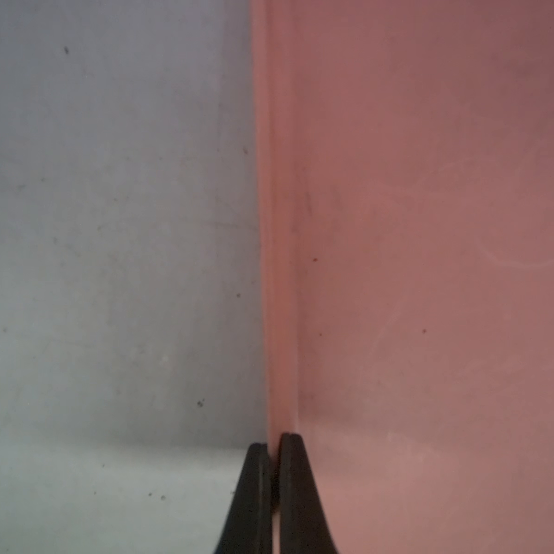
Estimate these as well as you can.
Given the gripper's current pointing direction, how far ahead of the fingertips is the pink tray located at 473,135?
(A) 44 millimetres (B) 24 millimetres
B
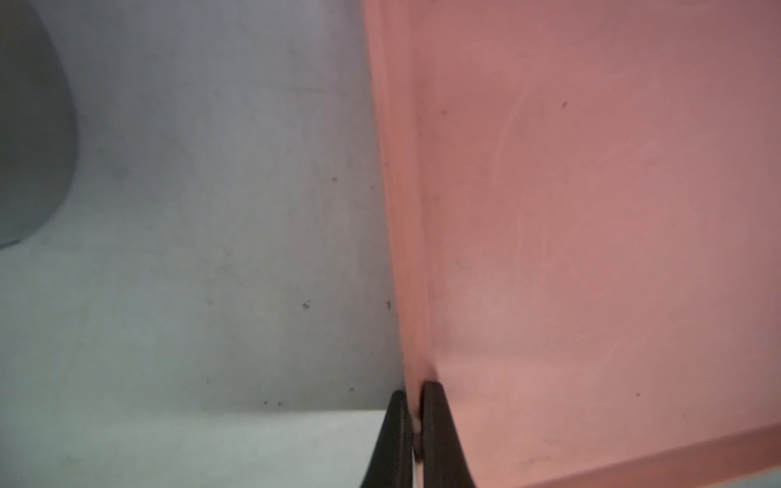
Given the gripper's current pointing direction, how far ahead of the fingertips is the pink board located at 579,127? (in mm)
15 millimetres
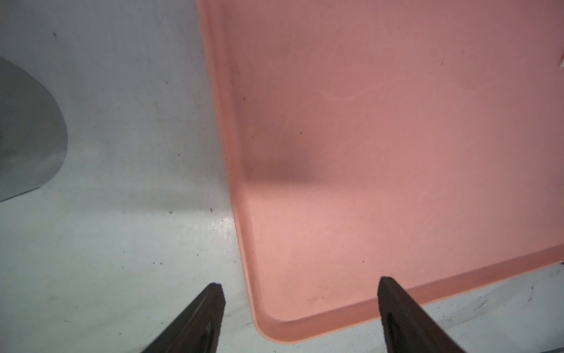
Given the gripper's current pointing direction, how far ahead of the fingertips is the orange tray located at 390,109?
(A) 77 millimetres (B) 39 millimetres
A
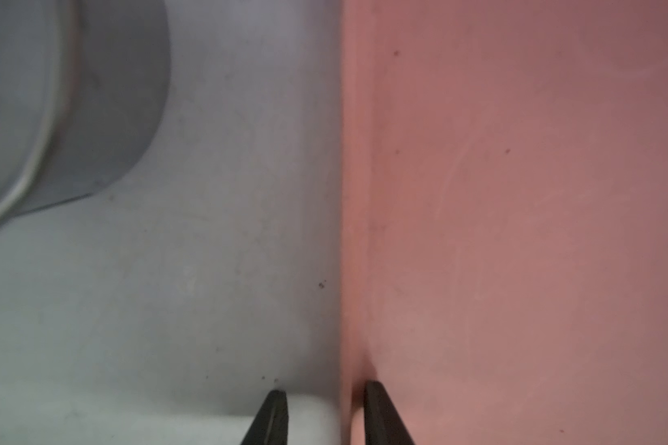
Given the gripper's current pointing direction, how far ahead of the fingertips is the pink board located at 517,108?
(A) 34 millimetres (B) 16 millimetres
B
